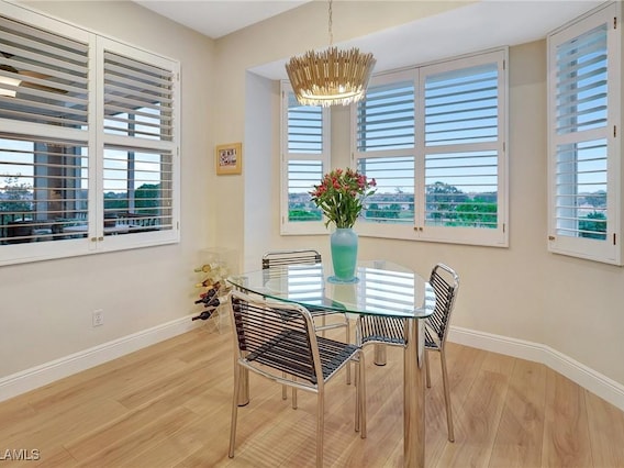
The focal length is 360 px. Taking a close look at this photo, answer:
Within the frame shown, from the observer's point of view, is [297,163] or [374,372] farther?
[297,163]

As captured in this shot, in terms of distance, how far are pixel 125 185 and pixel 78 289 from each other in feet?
2.88

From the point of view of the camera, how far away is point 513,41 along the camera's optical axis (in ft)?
8.99

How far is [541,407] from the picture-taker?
7.10ft

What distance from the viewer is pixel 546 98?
2683 millimetres

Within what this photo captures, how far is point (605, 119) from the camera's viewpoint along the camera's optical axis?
2.21 metres

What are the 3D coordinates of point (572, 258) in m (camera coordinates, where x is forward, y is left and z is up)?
(2.54, -1.85, -0.18)

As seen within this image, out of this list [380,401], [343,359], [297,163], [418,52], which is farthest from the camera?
[297,163]

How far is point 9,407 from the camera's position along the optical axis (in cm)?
224

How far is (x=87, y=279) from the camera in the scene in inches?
107

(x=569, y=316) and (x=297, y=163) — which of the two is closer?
(x=569, y=316)

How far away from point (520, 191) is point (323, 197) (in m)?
1.75

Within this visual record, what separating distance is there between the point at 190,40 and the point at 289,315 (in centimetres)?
306

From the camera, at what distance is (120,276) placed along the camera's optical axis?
294cm

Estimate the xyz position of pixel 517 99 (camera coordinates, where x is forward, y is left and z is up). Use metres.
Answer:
(2.82, -1.62, 1.06)

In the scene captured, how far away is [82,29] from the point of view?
8.54ft

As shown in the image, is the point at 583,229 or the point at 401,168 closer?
the point at 583,229

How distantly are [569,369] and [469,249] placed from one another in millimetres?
1095

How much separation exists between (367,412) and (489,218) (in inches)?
72.8

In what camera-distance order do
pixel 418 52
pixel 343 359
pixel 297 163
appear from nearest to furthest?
pixel 343 359 < pixel 418 52 < pixel 297 163

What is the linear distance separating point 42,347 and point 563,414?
3355mm

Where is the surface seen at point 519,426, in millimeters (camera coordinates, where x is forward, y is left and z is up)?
(1978, -1145, -1065)

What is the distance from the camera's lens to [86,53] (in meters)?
2.63
